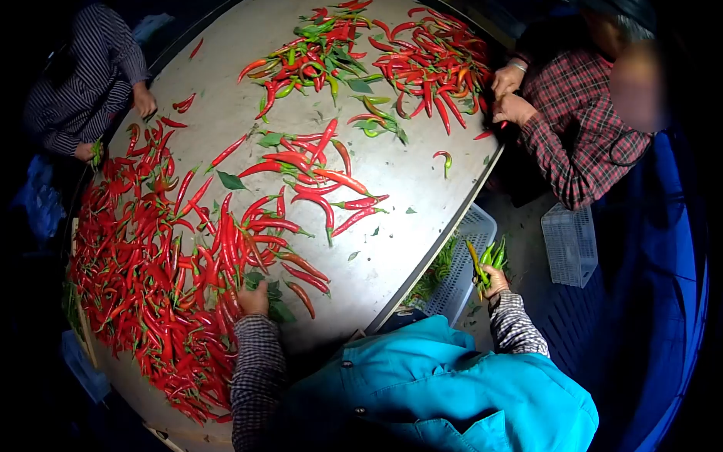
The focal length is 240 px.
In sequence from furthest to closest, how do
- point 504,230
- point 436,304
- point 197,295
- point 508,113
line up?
point 504,230 → point 436,304 → point 197,295 → point 508,113

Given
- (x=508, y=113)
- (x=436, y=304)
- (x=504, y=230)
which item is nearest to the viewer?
(x=508, y=113)

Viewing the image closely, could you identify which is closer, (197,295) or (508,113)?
(508,113)

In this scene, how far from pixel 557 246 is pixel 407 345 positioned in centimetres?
176.8

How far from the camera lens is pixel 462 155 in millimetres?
585

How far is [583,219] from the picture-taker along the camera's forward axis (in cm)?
125.9

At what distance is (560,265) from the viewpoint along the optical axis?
1.338 metres

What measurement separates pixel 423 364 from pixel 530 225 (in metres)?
1.754

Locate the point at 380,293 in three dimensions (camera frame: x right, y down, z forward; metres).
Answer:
(0.044, 0.162, 0.554)

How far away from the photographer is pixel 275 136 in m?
0.527

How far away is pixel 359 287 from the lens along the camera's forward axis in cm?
54.9

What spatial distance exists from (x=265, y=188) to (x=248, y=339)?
0.344 meters

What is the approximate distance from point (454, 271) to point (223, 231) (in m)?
1.100

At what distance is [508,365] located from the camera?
0.170m

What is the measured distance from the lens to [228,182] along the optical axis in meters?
0.528

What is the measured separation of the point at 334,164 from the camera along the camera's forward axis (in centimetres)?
55.9

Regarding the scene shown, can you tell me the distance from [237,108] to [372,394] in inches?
27.87

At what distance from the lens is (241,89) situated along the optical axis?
1.777 ft

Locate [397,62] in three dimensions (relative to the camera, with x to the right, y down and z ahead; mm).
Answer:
(101, -474, 563)

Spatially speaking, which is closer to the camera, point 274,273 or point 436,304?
point 274,273

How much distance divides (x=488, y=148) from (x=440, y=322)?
0.499 meters

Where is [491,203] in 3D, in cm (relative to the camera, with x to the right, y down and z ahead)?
(87.8, -15.5, 143.3)
